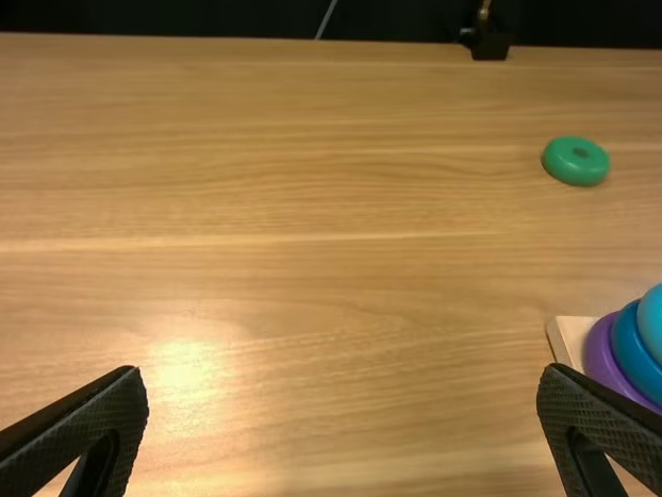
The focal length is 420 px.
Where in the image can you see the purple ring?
(602,362)

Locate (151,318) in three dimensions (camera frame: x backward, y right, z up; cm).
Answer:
(-26.5, -11.4, -4.5)

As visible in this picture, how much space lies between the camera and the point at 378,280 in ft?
0.967

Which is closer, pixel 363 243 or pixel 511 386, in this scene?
pixel 511 386

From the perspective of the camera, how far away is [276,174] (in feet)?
1.194

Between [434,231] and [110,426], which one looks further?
[434,231]

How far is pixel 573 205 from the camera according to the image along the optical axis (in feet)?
1.176

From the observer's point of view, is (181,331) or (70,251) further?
(70,251)

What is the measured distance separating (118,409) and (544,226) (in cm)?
34.6

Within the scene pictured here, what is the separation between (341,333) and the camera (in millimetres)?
265

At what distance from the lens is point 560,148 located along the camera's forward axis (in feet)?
1.252

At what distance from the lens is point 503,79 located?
50.8cm

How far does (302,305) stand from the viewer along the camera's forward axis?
0.277 metres

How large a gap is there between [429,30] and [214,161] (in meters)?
0.387

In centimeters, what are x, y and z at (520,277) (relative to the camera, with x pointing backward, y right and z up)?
(-30.3, 14.0, -2.1)

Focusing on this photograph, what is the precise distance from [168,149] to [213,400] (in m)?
0.242

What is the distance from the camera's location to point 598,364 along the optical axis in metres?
0.220

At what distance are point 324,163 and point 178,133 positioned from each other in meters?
0.144
